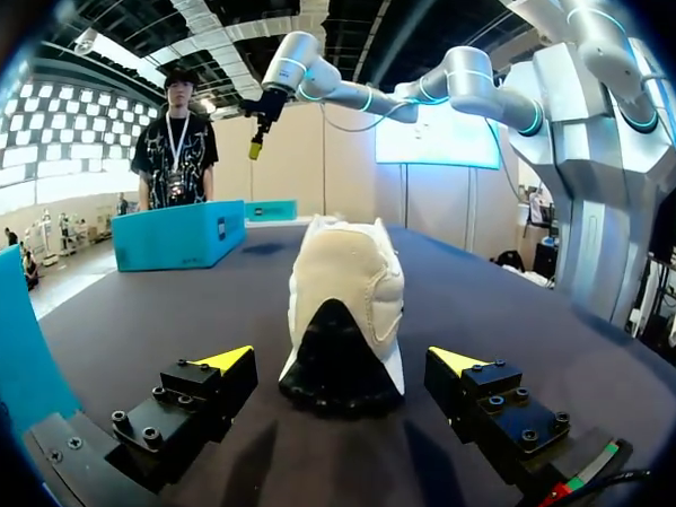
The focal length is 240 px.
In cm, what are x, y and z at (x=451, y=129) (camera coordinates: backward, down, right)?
(-155.5, -99.4, 89.7)

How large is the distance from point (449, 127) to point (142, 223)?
6.541 feet

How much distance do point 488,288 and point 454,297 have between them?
0.279 feet

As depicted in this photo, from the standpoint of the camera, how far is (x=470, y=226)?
240.6cm

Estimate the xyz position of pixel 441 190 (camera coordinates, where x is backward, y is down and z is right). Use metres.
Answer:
(-2.296, -0.675, 1.093)

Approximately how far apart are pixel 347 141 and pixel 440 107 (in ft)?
3.186

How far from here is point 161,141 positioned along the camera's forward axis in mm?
873

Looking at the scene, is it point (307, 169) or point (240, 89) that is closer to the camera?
point (307, 169)

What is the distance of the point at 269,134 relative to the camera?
7.247 feet

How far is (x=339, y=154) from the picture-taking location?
2.215m

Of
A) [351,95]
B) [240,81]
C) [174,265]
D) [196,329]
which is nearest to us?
[196,329]

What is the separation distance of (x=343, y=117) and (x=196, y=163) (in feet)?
5.222

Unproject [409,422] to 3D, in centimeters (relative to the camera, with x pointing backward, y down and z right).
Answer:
(-12.5, 11.3, 4.7)

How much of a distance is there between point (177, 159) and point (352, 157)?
165.2 centimetres

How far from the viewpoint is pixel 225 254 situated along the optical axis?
0.568m

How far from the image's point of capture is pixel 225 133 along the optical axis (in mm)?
2227

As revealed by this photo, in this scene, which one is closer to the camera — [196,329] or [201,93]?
[196,329]

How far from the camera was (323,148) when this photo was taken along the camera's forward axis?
2.209 meters

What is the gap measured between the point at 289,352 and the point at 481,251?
288.0 cm

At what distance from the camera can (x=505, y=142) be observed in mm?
2165

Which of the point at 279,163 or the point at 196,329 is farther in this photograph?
the point at 279,163

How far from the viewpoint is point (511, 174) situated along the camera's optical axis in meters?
2.278

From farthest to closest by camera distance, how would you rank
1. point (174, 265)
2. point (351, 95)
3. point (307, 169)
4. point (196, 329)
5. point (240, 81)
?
1. point (240, 81)
2. point (307, 169)
3. point (351, 95)
4. point (174, 265)
5. point (196, 329)
